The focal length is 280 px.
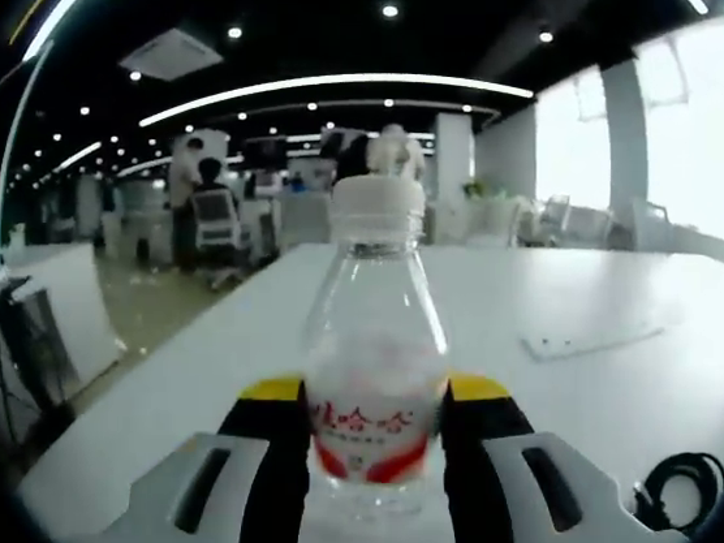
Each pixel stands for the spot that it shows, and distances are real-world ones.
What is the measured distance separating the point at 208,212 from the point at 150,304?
3.785ft

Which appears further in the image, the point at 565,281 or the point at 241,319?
the point at 565,281

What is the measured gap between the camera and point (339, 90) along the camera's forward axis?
3.999 meters

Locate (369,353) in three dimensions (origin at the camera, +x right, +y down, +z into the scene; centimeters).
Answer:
(0.2, 2.3, 7.5)

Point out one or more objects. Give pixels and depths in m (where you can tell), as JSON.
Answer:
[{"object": "cable", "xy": [681, 483]}, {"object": "clear water bottle", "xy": [376, 369]}, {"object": "flat white sheet", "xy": [591, 339], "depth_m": 0.263}]

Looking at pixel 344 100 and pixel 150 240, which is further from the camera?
pixel 344 100

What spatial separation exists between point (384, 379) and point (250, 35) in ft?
11.552

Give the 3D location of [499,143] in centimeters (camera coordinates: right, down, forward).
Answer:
(273.2, -252.1, 458.5)

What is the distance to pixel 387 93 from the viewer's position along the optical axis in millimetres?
4157

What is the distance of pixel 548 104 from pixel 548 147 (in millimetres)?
686

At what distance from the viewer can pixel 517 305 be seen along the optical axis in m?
0.391

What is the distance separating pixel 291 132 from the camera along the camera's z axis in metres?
5.013

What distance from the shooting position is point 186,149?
237.8 cm

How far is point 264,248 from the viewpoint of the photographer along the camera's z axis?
10.528ft

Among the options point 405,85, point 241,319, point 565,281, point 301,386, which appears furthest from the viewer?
point 405,85

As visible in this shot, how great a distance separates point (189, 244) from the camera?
262.0cm

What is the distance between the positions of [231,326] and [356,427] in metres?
0.318

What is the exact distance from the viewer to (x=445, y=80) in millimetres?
3044
